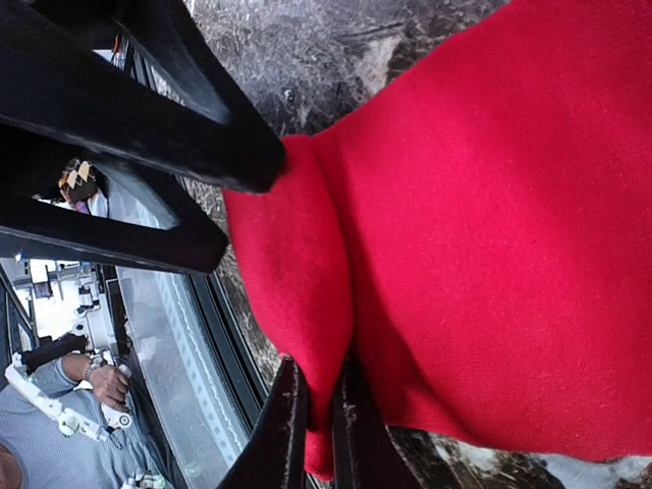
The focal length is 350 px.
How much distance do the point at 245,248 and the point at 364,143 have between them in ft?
0.126

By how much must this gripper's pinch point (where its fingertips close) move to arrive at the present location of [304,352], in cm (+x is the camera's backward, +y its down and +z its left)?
(0.7, -0.6, 0.4)

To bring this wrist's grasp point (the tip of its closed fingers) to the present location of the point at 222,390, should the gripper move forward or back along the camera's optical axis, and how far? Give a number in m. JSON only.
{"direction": "forward", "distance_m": 0.112}

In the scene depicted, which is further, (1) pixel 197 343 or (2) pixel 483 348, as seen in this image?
(1) pixel 197 343

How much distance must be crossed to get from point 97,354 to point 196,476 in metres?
0.623

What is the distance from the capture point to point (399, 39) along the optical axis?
0.067m

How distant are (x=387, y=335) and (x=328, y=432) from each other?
2.6 centimetres

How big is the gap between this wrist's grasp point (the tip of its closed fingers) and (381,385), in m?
0.016

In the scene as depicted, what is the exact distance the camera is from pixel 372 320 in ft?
0.265

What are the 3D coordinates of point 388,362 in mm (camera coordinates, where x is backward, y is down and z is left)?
(-78, 28, -17)

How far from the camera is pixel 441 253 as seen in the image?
0.064 meters

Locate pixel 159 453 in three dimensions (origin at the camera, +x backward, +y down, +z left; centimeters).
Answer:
(-74.6, 55.0, 41.3)

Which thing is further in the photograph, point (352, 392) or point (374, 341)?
point (374, 341)

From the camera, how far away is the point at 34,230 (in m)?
0.063

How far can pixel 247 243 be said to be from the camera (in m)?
0.085

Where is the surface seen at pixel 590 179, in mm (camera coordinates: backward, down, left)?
(-41, -10, -41)

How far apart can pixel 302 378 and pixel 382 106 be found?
0.194 ft

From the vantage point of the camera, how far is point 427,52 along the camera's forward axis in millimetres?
63

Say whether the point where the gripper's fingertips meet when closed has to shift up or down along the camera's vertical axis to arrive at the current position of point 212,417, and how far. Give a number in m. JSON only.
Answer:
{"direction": "down", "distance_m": 0.091}

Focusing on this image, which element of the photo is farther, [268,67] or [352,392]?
[268,67]

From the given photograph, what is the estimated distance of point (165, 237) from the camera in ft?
0.281

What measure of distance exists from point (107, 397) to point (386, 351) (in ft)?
2.613

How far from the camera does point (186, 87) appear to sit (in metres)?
0.066

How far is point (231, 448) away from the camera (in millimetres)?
200

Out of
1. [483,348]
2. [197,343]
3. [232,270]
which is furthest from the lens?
[197,343]

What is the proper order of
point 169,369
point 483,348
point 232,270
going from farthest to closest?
point 169,369 > point 232,270 > point 483,348

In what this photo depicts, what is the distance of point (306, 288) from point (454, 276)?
0.032 metres
